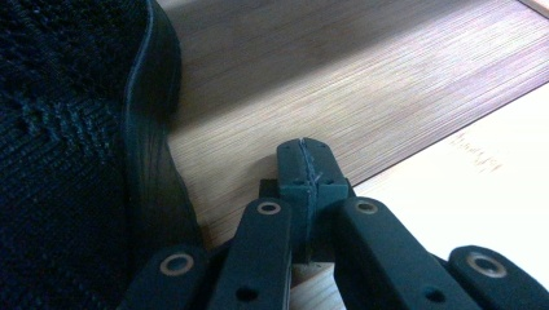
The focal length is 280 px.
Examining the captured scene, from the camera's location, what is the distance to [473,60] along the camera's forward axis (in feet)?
0.434

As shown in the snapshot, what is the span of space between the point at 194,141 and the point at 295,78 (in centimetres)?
5.7

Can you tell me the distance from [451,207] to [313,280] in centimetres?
6.0

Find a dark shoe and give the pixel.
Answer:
(64, 160)

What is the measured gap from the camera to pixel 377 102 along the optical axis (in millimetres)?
127

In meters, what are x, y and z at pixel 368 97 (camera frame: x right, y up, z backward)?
(0.044, 0.026, -0.128)

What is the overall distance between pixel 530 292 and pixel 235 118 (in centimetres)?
11.0

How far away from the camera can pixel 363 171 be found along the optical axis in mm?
113

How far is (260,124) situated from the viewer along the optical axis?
127 millimetres

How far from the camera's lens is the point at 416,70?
0.133 metres

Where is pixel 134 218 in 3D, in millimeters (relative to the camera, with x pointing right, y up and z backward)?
(-43, -20, -86)

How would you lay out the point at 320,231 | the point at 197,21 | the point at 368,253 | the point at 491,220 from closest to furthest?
1. the point at 368,253
2. the point at 320,231
3. the point at 491,220
4. the point at 197,21

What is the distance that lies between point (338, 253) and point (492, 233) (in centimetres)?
6.8

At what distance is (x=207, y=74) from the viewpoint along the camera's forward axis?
0.473ft

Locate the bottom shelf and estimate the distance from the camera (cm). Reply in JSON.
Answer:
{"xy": [337, 83], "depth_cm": 13.4}

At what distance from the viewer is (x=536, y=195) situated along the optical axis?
0.105m

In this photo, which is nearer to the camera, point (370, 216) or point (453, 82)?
point (370, 216)

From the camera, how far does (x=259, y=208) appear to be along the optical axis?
0.072 m

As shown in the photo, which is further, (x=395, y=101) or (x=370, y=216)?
(x=395, y=101)
